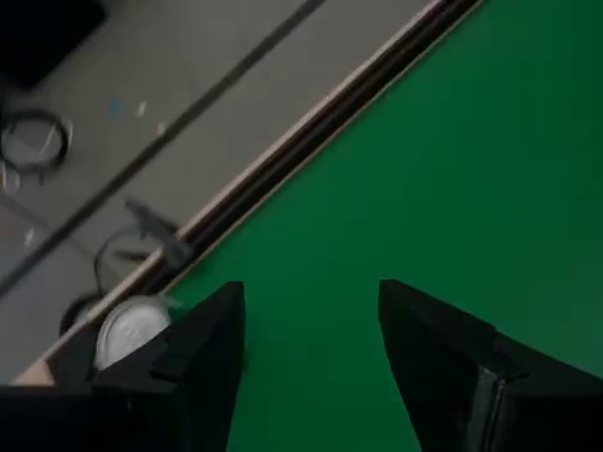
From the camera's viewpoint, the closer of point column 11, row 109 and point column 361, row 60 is point column 361, row 60.
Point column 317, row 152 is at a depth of 0.415m.
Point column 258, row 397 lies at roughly 0.339m from the camera.
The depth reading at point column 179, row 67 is 1.801m.
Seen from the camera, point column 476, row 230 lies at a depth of 0.350m.
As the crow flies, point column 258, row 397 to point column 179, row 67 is 1.774m.
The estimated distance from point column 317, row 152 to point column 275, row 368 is 0.212m.
